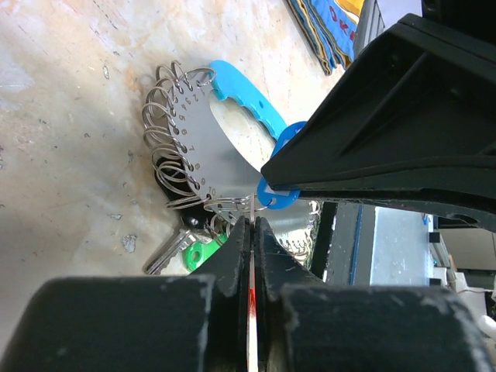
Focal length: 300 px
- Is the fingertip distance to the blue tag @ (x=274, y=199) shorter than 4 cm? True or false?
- true
